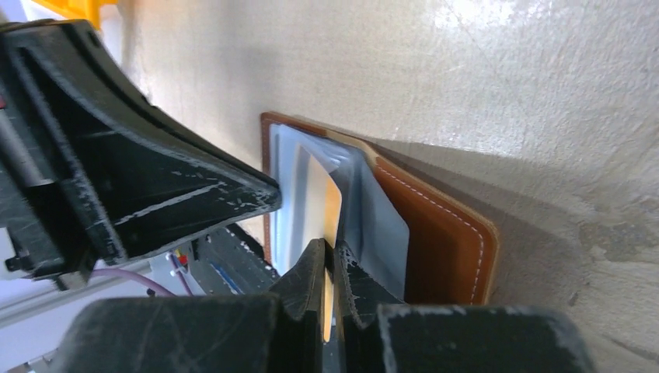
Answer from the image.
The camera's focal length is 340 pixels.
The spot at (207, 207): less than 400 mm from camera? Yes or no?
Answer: Yes.
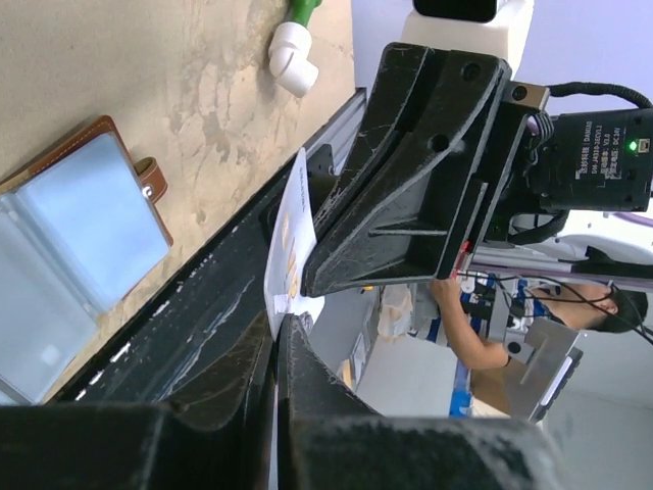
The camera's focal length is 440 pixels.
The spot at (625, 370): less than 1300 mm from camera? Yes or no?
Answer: No.
